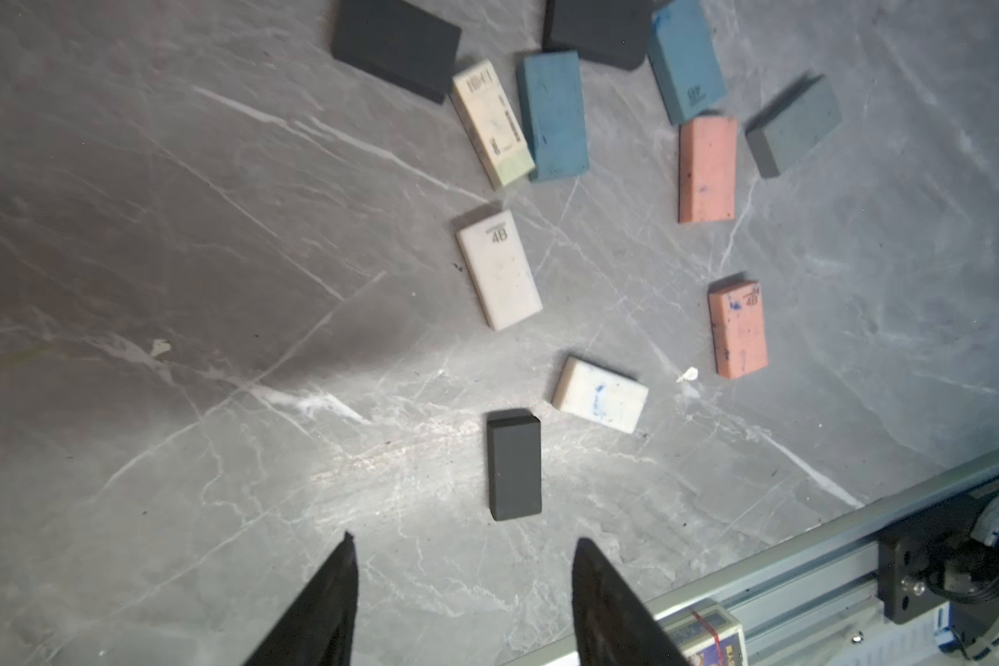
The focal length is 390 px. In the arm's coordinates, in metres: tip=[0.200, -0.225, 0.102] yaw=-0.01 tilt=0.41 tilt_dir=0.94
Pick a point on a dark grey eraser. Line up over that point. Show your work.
Dark grey eraser: at (513, 432)
Going straight down, the gripper lands at: (421, 429)
Error right in the picture ≈ 0.041 m
Error up in the picture ≈ -0.002 m
Picture right, in the arm's axes = (cos(yaw), sin(yaw)) = (cos(-0.01), sin(-0.01)) = (1.000, -0.010)
Picture up, in the arm's axes = (-sin(yaw), cos(yaw)) = (0.010, 1.000)
Move = error right × picture right + error up × picture up = 0.041 × (1.000, -0.010) + (-0.002) × (0.010, 1.000) = (0.041, -0.002) m
Target = tip + move = (0.200, -0.225) + (0.041, -0.002) = (0.241, -0.227) m
Distance to move = √(0.041² + (-0.002)²) = 0.041 m
Lined up already (within 0.02 m)? 0.041 ≥ 0.02, so no
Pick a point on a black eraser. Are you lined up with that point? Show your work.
Black eraser: at (394, 39)
Going straight down, the gripper lands at: (421, 429)
Error right in the picture ≈ -0.009 m
Error up in the picture ≈ 0.147 m
Picture right, in the arm's axes = (cos(yaw), sin(yaw)) = (cos(-0.01), sin(-0.01)) = (1.000, -0.010)
Picture up, in the arm's axes = (-sin(yaw), cos(yaw)) = (0.010, 1.000)
Move = error right × picture right + error up × picture up = -0.009 × (1.000, -0.010) + 0.147 × (0.010, 1.000) = (-0.008, 0.147) m
Target = tip + move = (0.200, -0.225) + (-0.008, 0.147) = (0.192, -0.078) m
Distance to move = √((-0.008)² + 0.147²) = 0.147 m
Lined up (within 0.02 m)? 0.147 ≥ 0.02, so no
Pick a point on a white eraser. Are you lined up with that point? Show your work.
White eraser: at (490, 244)
Going straight down, the gripper lands at: (421, 429)
Error right in the picture ≈ 0.028 m
Error up in the picture ≈ 0.078 m
Picture right, in the arm's axes = (cos(yaw), sin(yaw)) = (cos(-0.01), sin(-0.01)) = (1.000, -0.010)
Picture up, in the arm's axes = (-sin(yaw), cos(yaw)) = (0.010, 1.000)
Move = error right × picture right + error up × picture up = 0.028 × (1.000, -0.010) + 0.078 × (0.010, 1.000) = (0.029, 0.078) m
Target = tip + move = (0.200, -0.225) + (0.029, 0.078) = (0.229, -0.147) m
Distance to move = √(0.029² + 0.078²) = 0.083 m
Lined up (within 0.02 m)? 0.083 ≥ 0.02, so no
